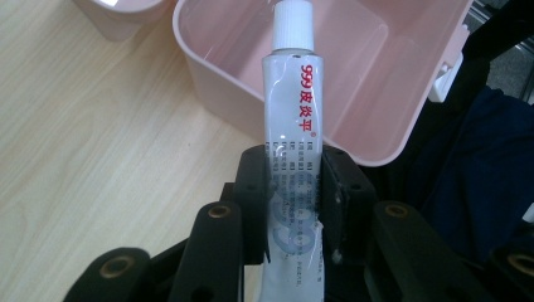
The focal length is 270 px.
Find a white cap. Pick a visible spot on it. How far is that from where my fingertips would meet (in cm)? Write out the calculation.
Where the fingertips would meet: at (290, 169), depth ≈ 11.4 cm
White cap: at (297, 22), depth ≈ 9.6 cm
Forward = object depth − fingertip depth = 9.6 − 11.4 = -1.8 cm
Right of the fingertips ≈ 0.1 cm
Down from the fingertips ≈ -5.3 cm
Total distance = √(forward² + right² + down²) = √((-1.8)² + 0.1² + (-5.3)²) = 5.6 cm
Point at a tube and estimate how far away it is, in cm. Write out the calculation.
Position in the image: (294, 272)
Edge pixels: (266, 150), (321, 150)
Span in pixels = 321 − 266 = 55 px
Actual span ≈ 2.0 cm
Depth = focal length × actual span / span in pixels = 270 × 2.0 / 55 = 9.8 cm
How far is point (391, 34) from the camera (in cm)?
31.9
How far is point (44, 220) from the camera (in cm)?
24.0
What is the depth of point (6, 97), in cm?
24.3
